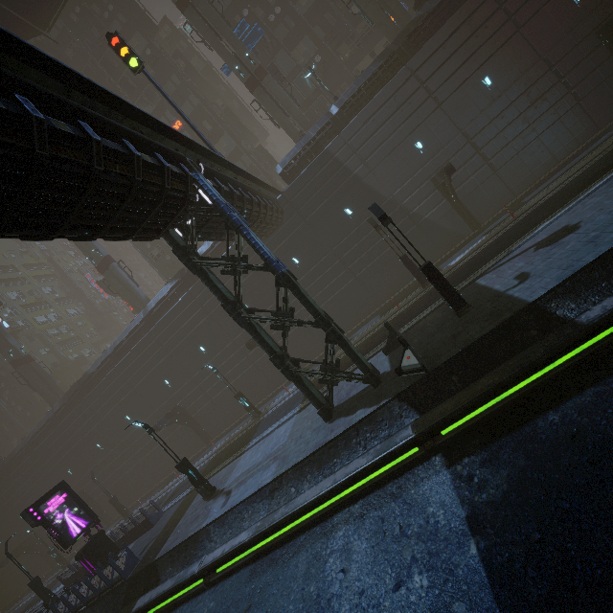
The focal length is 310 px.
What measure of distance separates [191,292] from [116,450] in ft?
66.7

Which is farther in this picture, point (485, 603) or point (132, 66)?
point (132, 66)

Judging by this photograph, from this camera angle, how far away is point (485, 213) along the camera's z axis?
72.5ft

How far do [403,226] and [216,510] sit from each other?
21.2 m

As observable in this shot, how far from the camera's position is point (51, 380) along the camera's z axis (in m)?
38.9

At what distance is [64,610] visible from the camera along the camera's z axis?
1717 cm

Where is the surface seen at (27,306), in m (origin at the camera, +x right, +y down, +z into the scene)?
(-50.98, 0.09, 55.97)

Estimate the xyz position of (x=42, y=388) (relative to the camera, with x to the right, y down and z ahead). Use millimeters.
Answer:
(-32366, 10045, 37594)

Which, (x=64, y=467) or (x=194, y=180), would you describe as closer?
(x=194, y=180)

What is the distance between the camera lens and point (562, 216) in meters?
12.8

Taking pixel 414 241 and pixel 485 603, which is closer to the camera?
pixel 485 603

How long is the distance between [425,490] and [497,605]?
292cm

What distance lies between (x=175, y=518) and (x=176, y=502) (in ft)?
10.6

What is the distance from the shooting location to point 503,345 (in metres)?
9.44

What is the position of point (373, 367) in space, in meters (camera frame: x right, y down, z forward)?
(2.80, 2.56, 12.90)

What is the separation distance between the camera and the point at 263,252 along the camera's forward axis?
39.4 feet

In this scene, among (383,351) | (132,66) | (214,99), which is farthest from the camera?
(214,99)

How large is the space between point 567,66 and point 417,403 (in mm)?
24218

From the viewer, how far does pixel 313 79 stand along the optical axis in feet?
104

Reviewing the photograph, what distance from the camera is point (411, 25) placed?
21188mm

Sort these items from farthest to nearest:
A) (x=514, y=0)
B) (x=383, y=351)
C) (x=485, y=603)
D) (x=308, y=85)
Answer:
(x=308, y=85) > (x=514, y=0) > (x=383, y=351) > (x=485, y=603)

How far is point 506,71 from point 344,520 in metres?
27.3

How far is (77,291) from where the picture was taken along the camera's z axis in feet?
211
